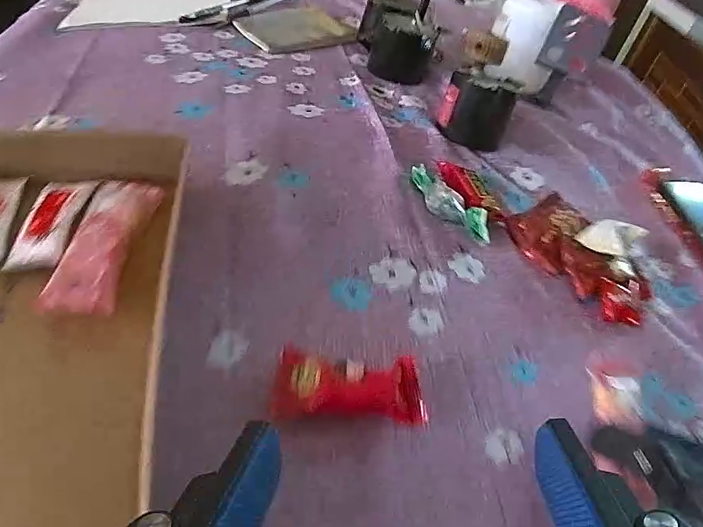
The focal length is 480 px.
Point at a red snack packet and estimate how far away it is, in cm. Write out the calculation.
Location: (347, 387)
Edge pixels: (274, 382), (421, 390)
Size in pixels = √((421 - 274)² + (390 - 382)²) = 147 px
True size ≈ 6.3 cm
Distance = focal length · true size / size in pixels = 480 · 6.3 / 147 = 20.6 cm
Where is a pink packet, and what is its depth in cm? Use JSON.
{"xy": [90, 250], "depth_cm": 18.9}
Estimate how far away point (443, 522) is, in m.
0.18
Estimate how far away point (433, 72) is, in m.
0.43
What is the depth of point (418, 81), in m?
0.40
